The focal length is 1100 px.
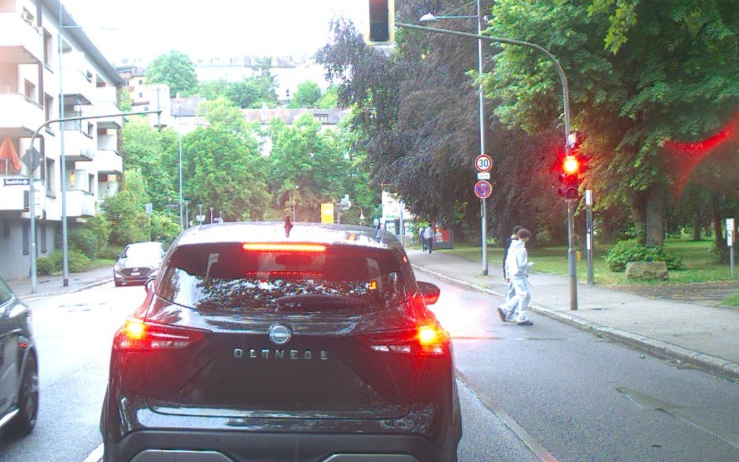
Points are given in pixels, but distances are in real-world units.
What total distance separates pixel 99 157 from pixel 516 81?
120 ft

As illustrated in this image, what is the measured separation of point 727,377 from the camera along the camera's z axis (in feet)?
42.8

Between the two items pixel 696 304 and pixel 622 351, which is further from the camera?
pixel 696 304

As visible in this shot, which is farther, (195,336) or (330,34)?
(330,34)

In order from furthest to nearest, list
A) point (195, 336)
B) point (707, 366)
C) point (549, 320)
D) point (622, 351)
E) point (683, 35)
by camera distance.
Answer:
point (683, 35)
point (549, 320)
point (622, 351)
point (707, 366)
point (195, 336)

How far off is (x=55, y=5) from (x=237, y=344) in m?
47.7

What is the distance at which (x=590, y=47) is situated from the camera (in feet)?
113

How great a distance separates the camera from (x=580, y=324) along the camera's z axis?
2042 cm

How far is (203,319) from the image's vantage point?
5074mm

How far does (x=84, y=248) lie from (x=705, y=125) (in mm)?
30791

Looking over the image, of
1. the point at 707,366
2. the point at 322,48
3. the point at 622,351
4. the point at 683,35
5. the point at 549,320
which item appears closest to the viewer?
the point at 707,366

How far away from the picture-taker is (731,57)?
126 ft

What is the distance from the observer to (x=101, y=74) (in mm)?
66849

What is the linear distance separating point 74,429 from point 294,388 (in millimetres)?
4378

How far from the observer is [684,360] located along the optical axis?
14876mm

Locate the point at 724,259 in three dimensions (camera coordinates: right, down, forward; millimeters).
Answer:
(11792, 921, 37070)

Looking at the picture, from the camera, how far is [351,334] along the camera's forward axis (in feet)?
17.0

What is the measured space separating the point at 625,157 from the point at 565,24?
4.70 metres

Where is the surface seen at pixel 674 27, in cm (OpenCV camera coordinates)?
(901, -572, 3294)

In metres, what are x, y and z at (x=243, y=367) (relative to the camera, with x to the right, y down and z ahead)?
(-0.58, 0.60, 5.08)

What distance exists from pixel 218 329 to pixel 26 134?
38.7 metres

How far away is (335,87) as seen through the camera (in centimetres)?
6471

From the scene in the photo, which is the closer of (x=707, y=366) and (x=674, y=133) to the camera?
(x=707, y=366)
